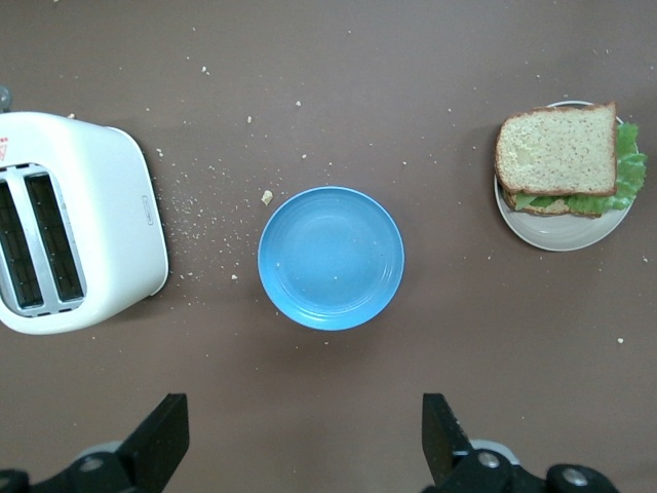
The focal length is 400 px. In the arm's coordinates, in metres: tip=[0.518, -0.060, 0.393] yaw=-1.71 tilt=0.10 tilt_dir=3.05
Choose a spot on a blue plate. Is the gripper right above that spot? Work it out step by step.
Blue plate: at (331, 258)
Going straight down, the gripper lands at: (323, 243)
Error right in the image ≈ 0.011 m
Error up in the image ≈ -0.021 m
Image right, in the arm's axes = (cos(yaw), sin(yaw)) = (cos(-1.71), sin(-1.71)) = (-0.139, -0.990)
Image up, in the arm's axes = (-sin(yaw), cos(yaw)) = (0.990, -0.139)
Move = error right × image right + error up × image up = 0.011 × (-0.139, -0.990) + (-0.021) × (0.990, -0.139) = (-0.022, -0.008) m
Target = tip + move = (0.518, -0.060) + (-0.022, -0.008) = (0.496, -0.068) m
Length of the move = √((-0.022)² + (-0.008)²) = 0.023 m
Lined up (within 0.02 m)? 0.023 ≥ 0.02, so no
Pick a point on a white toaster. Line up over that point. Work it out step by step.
White toaster: at (71, 221)
Going straight down, the gripper lands at: (323, 243)
Error right in the image ≈ -0.242 m
Error up in the image ≈ 0.054 m
Image right, in the arm's axes = (cos(yaw), sin(yaw)) = (cos(-1.71), sin(-1.71)) = (-0.139, -0.990)
Image up, in the arm's axes = (-sin(yaw), cos(yaw)) = (0.990, -0.139)
Move = error right × image right + error up × image up = -0.242 × (-0.139, -0.990) + 0.054 × (0.990, -0.139) = (0.087, 0.232) m
Target = tip + move = (0.518, -0.060) + (0.087, 0.232) = (0.605, 0.172) m
Length of the move = √(0.087² + 0.232²) = 0.248 m
Lined up before the move (within 0.02 m)? 0.248 ≥ 0.02, so no
